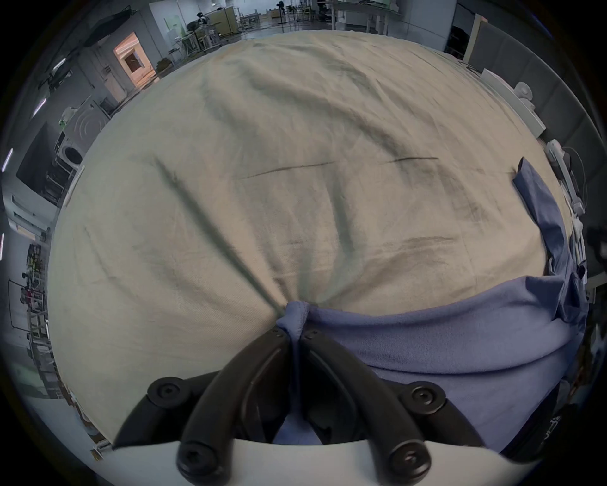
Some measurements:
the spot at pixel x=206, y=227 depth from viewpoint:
12.2 cm.
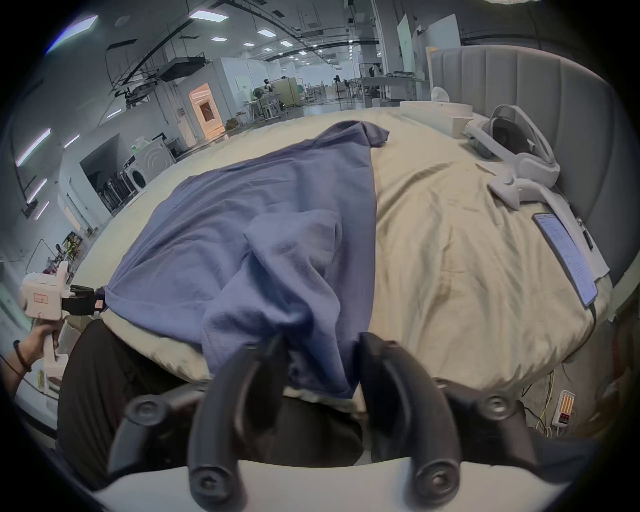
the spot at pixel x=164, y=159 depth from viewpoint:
192.7 cm.
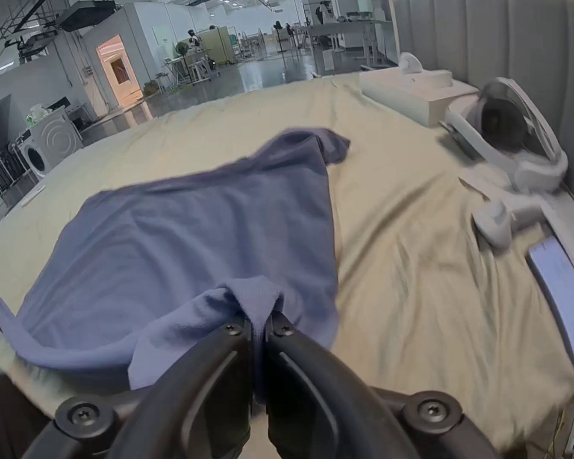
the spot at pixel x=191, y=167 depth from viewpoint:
47.4 cm.
